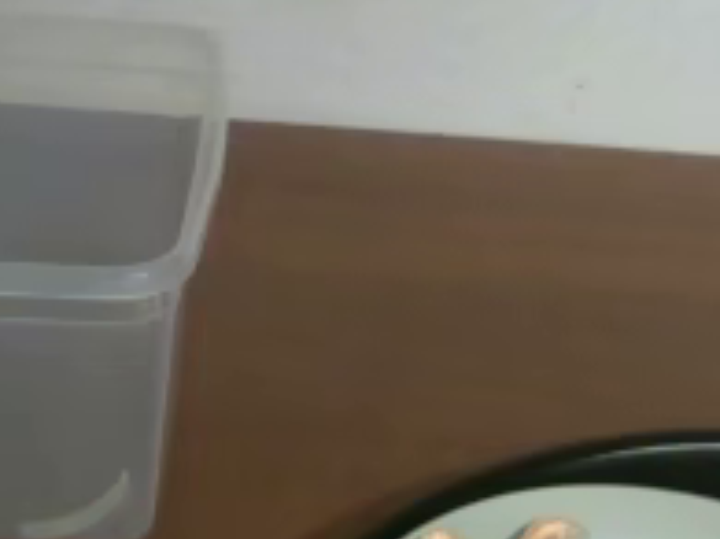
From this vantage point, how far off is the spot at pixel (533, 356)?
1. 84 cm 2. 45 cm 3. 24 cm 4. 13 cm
2.
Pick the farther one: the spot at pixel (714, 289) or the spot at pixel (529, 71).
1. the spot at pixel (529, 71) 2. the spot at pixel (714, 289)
1.
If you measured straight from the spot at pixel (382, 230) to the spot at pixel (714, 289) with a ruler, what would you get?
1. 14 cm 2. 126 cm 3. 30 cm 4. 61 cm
1.
